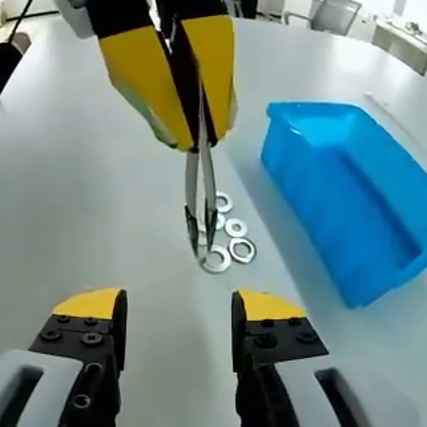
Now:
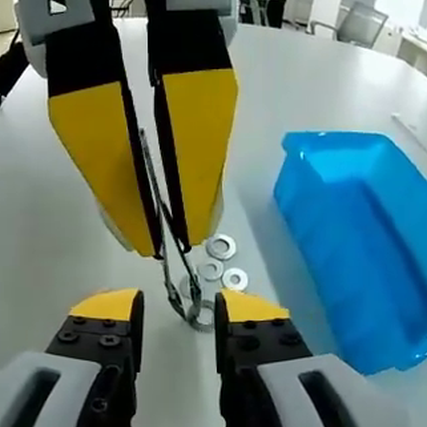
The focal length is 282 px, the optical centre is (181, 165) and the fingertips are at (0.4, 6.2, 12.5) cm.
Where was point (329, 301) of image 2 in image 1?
[320, 244]
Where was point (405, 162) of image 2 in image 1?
[376, 128]
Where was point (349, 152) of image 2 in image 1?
[325, 121]
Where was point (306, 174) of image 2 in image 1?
[290, 138]
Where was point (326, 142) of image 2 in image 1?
[304, 112]
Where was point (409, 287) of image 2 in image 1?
[390, 236]
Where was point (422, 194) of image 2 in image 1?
[394, 153]
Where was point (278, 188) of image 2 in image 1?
[265, 153]
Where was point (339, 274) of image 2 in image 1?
[327, 222]
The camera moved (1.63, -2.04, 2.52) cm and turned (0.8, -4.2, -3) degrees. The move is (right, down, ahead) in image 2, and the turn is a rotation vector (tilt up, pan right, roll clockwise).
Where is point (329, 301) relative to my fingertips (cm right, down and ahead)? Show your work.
Same point in image 1: (320, 244)
Lens distortion: too large to triangulate
Estimated depth ≈ 13.8 cm
Right of the camera ≈ 8.9 cm
Down from the camera ≈ 8.1 cm
Offset = (right, down, depth) - fingertips = (8.9, 8.1, 13.8) - (0.4, 6.2, 12.5) = (8.5, 1.9, 1.3) cm
Would the fingertips close on that exact spot? no
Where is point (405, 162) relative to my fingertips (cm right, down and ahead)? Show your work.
Same point in image 1: (376, 128)
Lens distortion: too large to triangulate
Estimated depth ≈ 18.3 cm
Right of the camera ≈ 19.0 cm
Down from the camera ≈ -0.2 cm
Offset = (right, down, depth) - fingertips = (19.0, -0.2, 18.3) - (0.4, 6.2, 12.5) = (18.6, -6.4, 5.8) cm
Would the fingertips close on that exact spot? no
